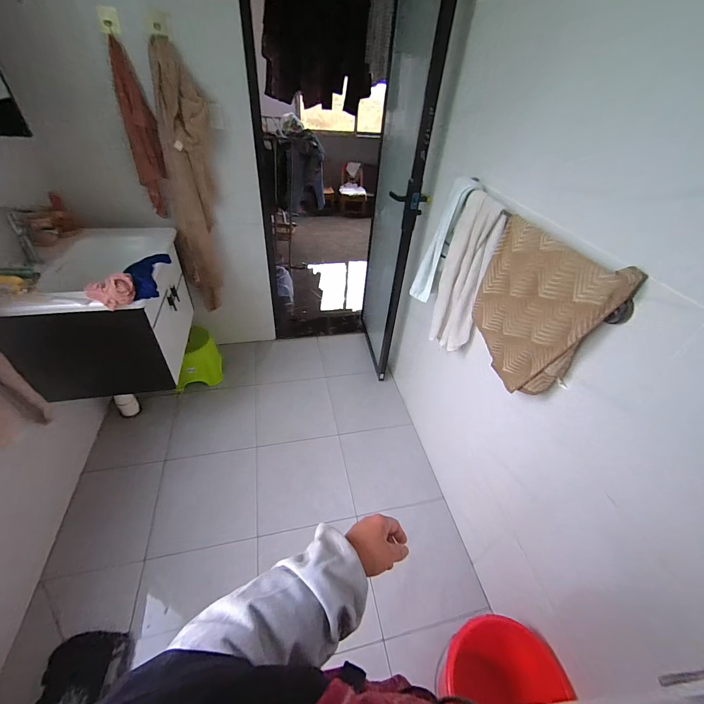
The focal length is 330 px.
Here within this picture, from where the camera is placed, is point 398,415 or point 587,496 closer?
point 587,496

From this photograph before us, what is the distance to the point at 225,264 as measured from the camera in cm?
171.0

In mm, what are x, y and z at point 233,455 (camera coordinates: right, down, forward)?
(-549, 476, 1514)

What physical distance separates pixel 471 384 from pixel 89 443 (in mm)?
1649

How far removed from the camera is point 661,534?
60.0 centimetres

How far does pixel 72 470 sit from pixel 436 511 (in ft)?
4.987

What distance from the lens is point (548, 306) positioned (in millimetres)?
684

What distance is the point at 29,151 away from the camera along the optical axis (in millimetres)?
1247

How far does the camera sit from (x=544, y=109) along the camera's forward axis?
2.748 ft

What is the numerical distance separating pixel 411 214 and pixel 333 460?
1109mm

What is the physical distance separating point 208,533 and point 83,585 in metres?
0.412

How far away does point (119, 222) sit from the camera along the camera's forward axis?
1.418 metres

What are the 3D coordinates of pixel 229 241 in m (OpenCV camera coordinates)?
(-0.625, -0.565, 1.659)

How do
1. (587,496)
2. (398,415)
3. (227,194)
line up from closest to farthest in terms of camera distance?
(587,496), (227,194), (398,415)

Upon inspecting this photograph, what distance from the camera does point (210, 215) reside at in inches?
58.51

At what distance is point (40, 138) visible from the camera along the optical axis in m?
1.151

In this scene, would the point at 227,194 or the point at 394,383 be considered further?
the point at 394,383

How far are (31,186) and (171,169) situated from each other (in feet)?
1.778

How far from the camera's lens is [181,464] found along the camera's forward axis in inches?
58.25

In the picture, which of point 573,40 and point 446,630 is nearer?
point 573,40

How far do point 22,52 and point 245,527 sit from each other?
1763mm

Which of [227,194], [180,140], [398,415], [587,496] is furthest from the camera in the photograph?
[398,415]

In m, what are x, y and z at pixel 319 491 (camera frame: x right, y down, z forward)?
(-0.142, 0.611, 1.428)
